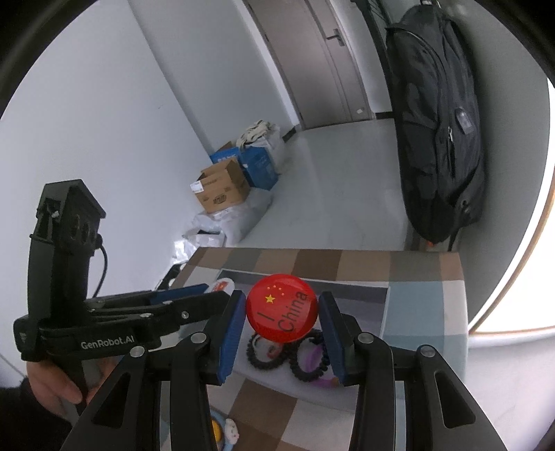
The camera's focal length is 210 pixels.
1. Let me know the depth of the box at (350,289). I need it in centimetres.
16.8
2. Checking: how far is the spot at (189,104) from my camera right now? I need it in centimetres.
107.5
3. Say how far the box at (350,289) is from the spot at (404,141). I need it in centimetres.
27.9
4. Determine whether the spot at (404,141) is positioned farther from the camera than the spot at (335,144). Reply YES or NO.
NO
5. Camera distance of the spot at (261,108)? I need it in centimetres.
173.3
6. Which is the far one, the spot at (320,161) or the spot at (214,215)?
spot at (320,161)
